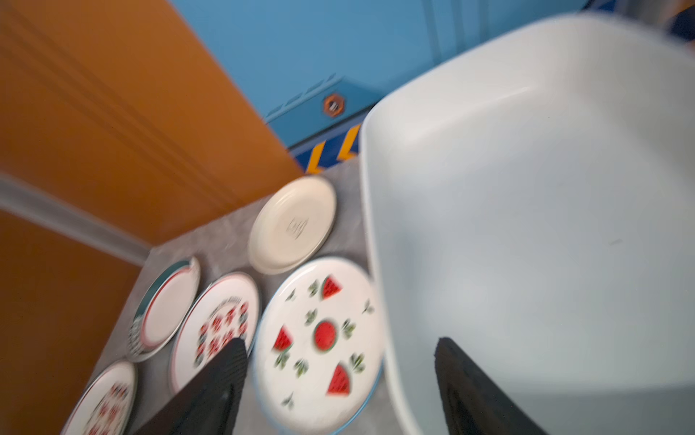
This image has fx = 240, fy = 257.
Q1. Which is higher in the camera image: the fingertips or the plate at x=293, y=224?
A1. The plate at x=293, y=224.

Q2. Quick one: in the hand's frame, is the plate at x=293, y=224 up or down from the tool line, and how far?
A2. Down by 15.8 cm.

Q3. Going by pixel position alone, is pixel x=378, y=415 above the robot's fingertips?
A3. No.

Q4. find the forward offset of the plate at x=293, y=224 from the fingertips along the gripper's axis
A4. 36.8 cm.

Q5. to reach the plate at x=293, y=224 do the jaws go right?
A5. No.

